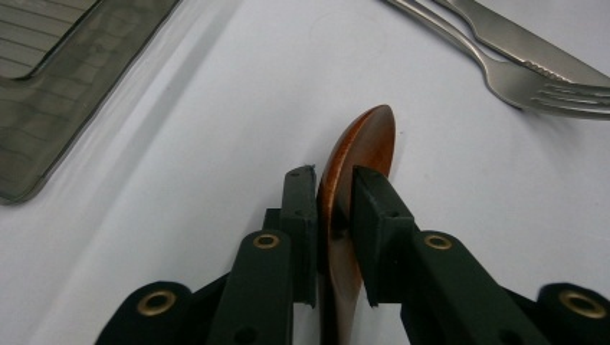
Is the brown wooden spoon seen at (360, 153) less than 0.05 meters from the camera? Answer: no
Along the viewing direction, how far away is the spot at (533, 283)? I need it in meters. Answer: 0.112 meters
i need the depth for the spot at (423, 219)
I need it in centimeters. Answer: 12.2 centimeters
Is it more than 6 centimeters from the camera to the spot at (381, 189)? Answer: yes
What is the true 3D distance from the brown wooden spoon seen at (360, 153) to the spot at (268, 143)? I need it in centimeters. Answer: 5.1 centimeters
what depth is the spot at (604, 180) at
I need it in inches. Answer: 5.1 inches
